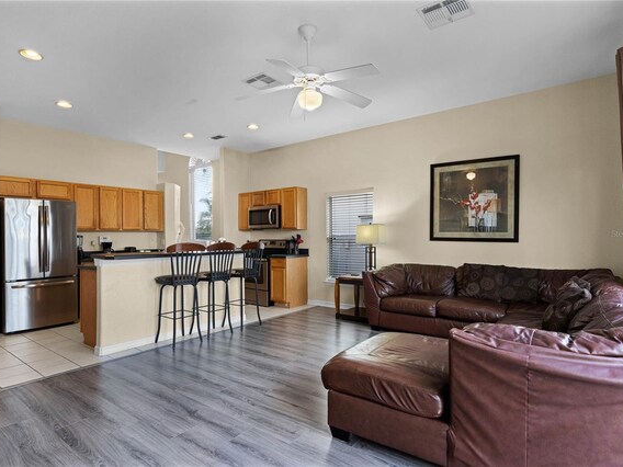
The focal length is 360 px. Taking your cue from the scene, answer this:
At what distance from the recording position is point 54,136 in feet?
18.6

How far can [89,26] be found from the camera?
2.91 meters

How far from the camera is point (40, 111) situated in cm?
484

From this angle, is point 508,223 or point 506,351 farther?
point 508,223

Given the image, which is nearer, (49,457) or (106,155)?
(49,457)

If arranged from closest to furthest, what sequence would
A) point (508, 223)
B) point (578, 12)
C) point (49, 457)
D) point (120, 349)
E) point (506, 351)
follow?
point (506, 351)
point (49, 457)
point (578, 12)
point (120, 349)
point (508, 223)

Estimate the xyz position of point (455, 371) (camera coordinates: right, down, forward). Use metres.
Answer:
(0.72, 0.69, 1.82)

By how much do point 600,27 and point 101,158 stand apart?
6891 mm

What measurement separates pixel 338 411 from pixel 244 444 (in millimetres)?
608

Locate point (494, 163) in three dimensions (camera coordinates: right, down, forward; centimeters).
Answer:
(237, -90, 476)

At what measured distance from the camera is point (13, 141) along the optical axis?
207 inches

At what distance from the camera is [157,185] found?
7.03 metres

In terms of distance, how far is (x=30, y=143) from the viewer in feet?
17.8

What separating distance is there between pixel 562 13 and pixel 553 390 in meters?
2.90

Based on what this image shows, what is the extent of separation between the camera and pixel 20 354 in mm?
3755

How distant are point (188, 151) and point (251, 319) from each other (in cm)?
395

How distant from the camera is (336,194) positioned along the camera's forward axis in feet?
20.8

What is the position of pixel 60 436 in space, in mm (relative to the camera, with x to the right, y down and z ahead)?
(-1598, 1297, 2233)

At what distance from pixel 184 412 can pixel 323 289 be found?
4110mm

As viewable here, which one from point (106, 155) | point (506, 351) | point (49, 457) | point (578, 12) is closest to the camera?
point (506, 351)

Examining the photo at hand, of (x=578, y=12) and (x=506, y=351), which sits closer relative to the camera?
(x=506, y=351)

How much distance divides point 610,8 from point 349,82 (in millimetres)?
2258

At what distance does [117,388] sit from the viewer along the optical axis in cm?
293
